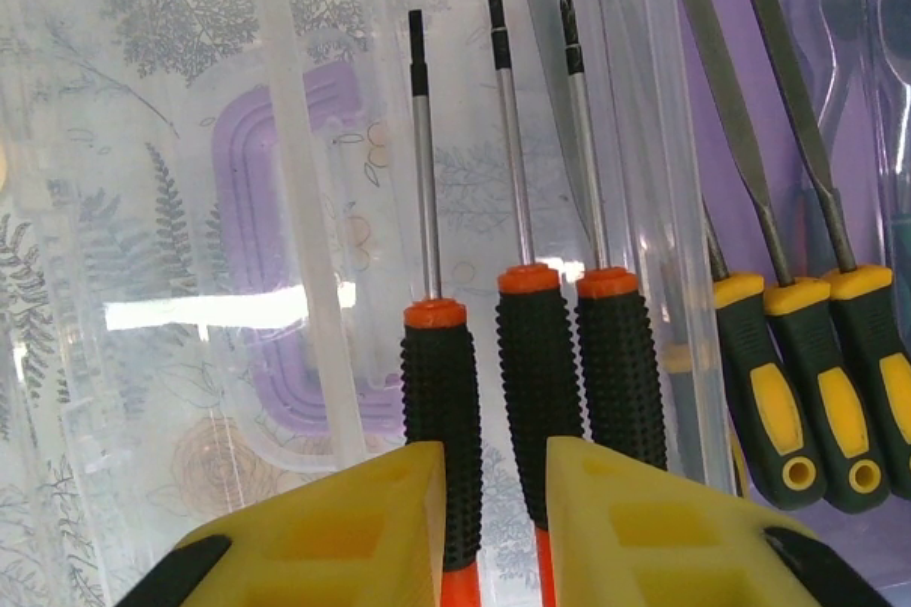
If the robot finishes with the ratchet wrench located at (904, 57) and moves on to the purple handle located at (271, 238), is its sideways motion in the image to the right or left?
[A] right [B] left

[B] left

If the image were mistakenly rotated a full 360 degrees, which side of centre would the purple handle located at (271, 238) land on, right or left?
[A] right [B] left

[B] left

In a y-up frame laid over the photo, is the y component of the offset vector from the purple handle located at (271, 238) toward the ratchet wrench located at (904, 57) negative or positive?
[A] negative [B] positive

[B] positive

